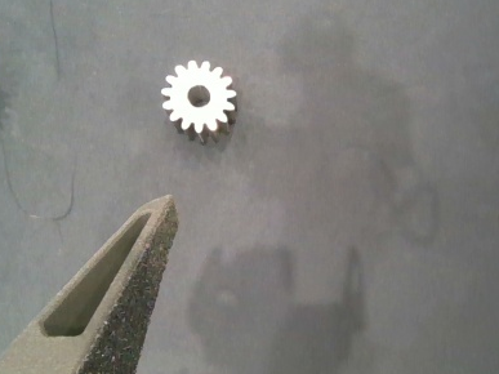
Could you estimate how far the gear at <200, 97> is from the camera in metres? Answer in a sentence. -> The distance between the lens and the gear at <200, 97> is 0.302 metres.
Not the length, the width: how wide is the gear at <200, 97> in metres? Answer in a sentence. -> The gear at <200, 97> is approximately 0.048 metres in width.
